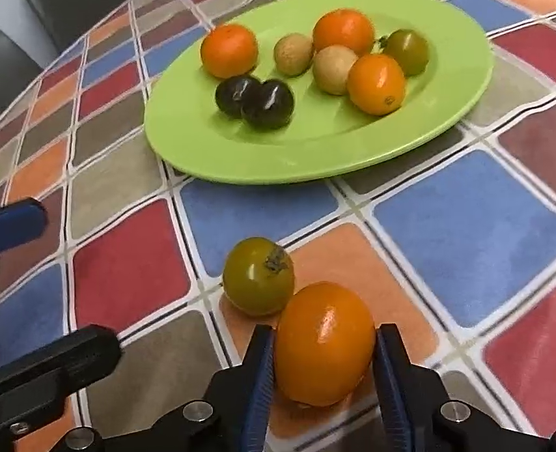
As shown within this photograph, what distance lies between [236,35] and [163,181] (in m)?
0.11

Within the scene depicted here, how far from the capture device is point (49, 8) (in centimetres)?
80.2

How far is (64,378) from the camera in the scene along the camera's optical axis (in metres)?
0.09

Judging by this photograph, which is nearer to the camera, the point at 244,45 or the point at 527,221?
the point at 527,221

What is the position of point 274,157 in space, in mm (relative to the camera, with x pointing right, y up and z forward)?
(-2, 32, 186)

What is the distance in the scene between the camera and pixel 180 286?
0.580 feet

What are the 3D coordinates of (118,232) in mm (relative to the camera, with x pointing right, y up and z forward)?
(-89, -4, 211)

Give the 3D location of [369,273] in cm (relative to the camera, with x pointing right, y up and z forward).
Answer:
(3.6, -1.9, 15.4)

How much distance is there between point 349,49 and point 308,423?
0.19 meters

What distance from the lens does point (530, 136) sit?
0.17 meters

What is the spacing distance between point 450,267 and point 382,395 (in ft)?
0.22

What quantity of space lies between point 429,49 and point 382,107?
0.242 feet

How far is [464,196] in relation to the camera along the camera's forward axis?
0.16m

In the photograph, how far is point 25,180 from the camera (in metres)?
0.29

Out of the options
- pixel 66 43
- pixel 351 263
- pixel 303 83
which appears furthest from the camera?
pixel 66 43

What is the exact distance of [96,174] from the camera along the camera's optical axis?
255mm

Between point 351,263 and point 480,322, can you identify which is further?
point 351,263

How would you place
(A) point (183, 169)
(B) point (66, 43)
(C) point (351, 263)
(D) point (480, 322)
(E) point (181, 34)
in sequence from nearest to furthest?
(D) point (480, 322) → (C) point (351, 263) → (A) point (183, 169) → (E) point (181, 34) → (B) point (66, 43)

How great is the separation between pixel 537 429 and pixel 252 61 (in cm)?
25.9

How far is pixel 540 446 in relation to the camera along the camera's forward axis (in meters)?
0.06

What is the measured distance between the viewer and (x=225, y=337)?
0.509 ft

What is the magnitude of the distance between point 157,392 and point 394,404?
104 millimetres

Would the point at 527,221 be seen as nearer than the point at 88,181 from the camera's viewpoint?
Yes
